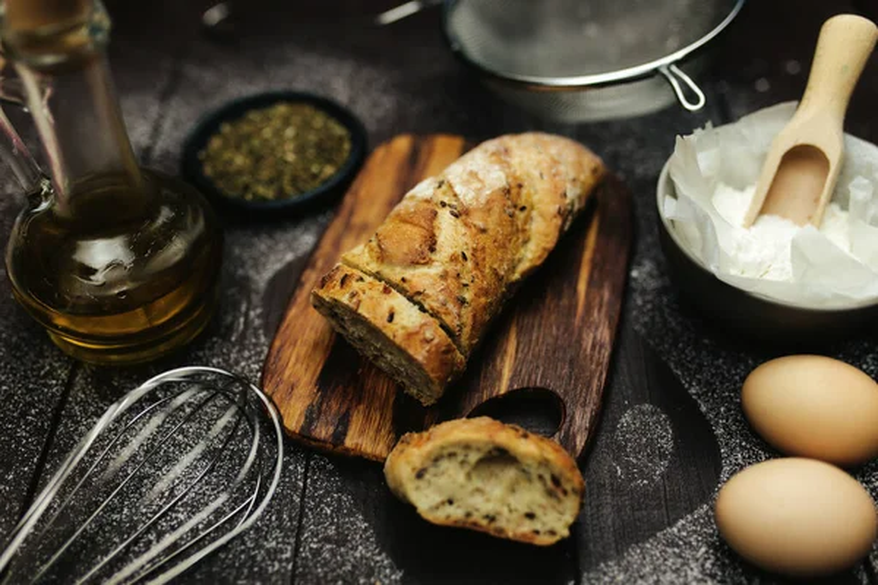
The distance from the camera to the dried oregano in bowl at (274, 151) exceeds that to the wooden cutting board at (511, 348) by 8.0 cm.
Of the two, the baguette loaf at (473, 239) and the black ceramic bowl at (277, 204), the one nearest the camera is the baguette loaf.
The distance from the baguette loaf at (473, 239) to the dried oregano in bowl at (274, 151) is 14.0 cm.
